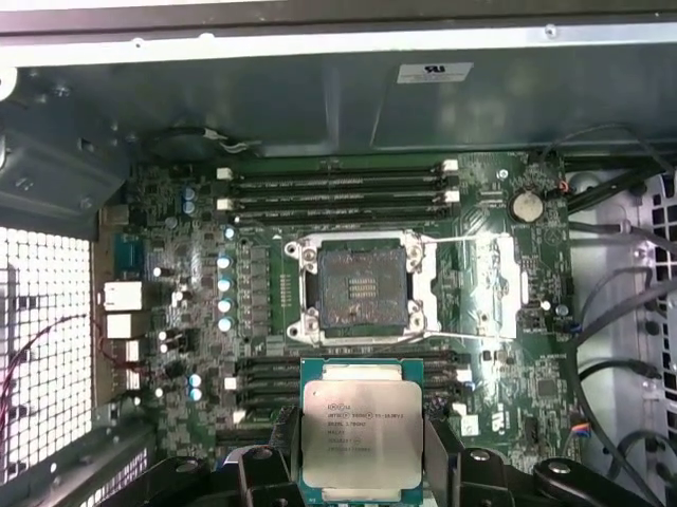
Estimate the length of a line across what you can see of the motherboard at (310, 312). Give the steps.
Physical size ≈ 28.2 cm
Opposite edges: (153, 314), (569, 311)
Size in the image = √((569 − 153)² + (314 − 311)²) = 416 px
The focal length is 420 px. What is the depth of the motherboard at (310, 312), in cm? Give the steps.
Distance from the camera = focal length × physical size / size in the image = 420 × 28.2 / 416 = 28.5 cm
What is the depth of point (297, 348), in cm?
28.2
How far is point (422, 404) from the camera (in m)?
0.151
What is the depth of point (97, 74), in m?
0.151
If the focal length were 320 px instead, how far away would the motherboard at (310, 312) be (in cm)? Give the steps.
Distance from the camera = focal length × physical size / size in the image = 320 × 28.2 / 416 = 21.7 cm
